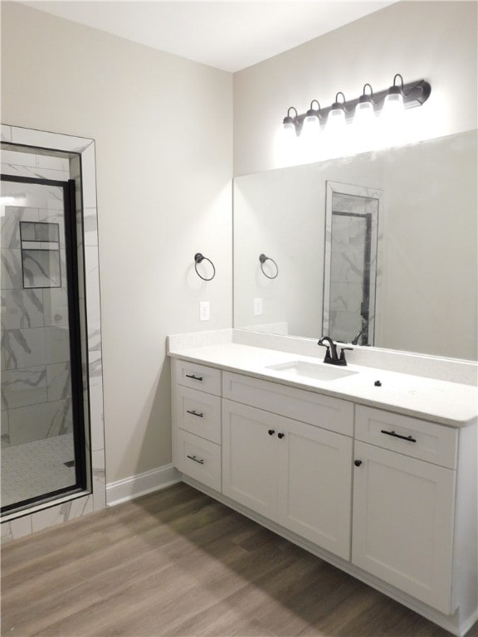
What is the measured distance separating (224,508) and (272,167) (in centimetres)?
206

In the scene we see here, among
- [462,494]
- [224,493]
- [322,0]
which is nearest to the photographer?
[462,494]

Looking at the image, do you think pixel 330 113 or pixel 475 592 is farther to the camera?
pixel 330 113

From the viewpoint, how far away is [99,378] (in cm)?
279

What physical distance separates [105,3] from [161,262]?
1.33 m

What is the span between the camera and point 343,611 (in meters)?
2.02

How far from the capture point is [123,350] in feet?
9.46

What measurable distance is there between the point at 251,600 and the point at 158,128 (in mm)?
2506

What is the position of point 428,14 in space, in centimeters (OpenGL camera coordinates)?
(85, 136, -222)

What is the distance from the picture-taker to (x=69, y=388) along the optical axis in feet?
10.1

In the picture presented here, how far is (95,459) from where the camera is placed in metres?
2.82

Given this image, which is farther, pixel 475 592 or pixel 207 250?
pixel 207 250

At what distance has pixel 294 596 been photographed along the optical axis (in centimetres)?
211

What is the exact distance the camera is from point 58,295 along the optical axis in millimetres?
2963

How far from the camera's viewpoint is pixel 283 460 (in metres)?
2.38

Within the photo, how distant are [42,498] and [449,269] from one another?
7.94ft

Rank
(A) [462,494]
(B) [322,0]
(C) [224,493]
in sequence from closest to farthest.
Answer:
(A) [462,494] → (B) [322,0] → (C) [224,493]

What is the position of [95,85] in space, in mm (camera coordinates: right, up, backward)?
(-762, 1239, -2645)

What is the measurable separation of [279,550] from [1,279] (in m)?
2.36

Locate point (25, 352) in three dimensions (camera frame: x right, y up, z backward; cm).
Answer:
(-145, -23, -336)

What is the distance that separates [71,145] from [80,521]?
2.02 metres

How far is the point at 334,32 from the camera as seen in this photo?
8.63 ft

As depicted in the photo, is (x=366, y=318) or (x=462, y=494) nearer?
(x=462, y=494)
